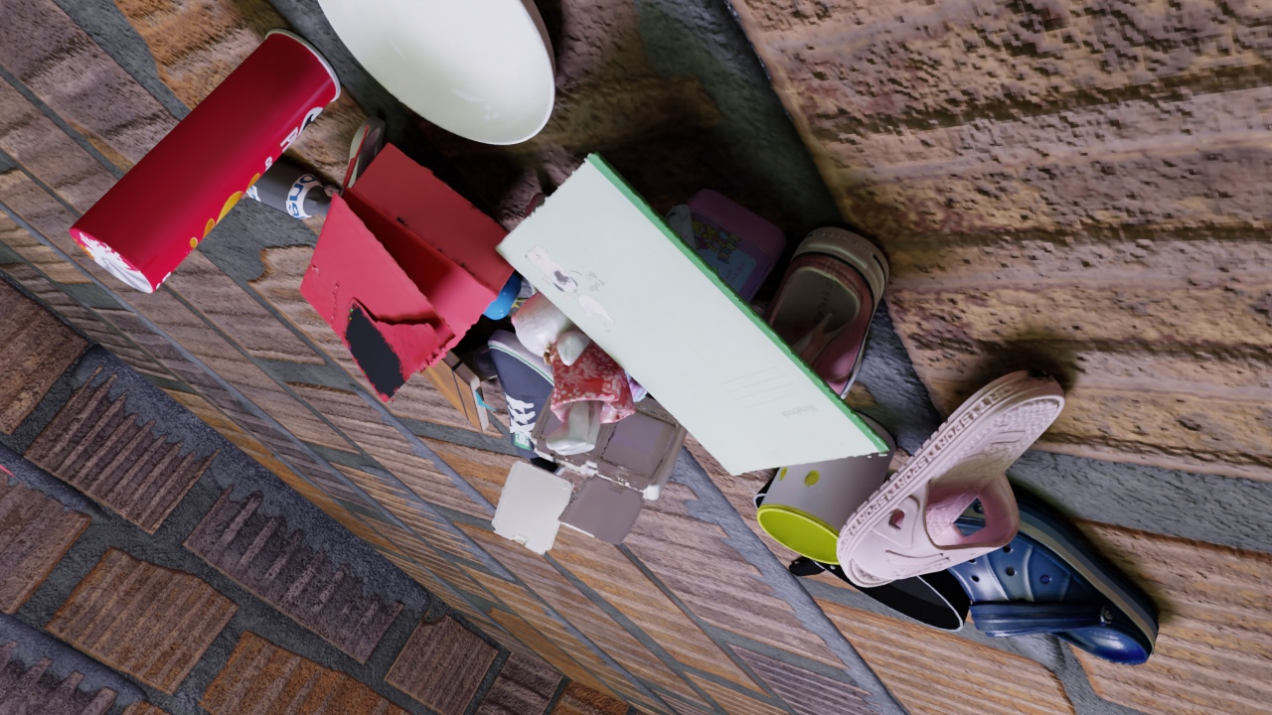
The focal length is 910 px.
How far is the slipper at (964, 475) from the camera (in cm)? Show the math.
Edge pixels: (857, 585), (1059, 383)
True size parallel to the image plane: about 20.0 cm
Apparent size = sqrt((1059 - 857)^2 + (585 - 383)^2) = 286 px
Depth = focal length * true size / apparent size = 910 * 20.0 / 286 = 63.6 cm
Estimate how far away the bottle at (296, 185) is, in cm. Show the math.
Edge pixels: (258, 178), (328, 209)
True size parallel to the image plane: about 7.5 cm
Apparent size = sqrt((328 - 258)^2 + (209 - 178)^2) = 77 px
Depth = focal length * true size / apparent size = 910 * 7.5 / 77 = 88.6 cm
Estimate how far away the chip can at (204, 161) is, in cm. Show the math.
Edge pixels: (104, 269), (320, 52)
True size parallel to the image plane: about 23.2 cm
Apparent size = sqrt((320 - 104)^2 + (269 - 52)^2) = 306 px
Depth = focal length * true size / apparent size = 910 * 23.2 / 306 = 69.0 cm
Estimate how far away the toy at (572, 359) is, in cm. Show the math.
Edge pixels: (539, 291), (585, 452)
True size parallel to the image plane: about 13.5 cm
Apparent size = sqrt((585 - 539)^2 + (452 - 291)^2) = 167 px
Depth = focal length * true size / apparent size = 910 * 13.5 / 167 = 73.6 cm
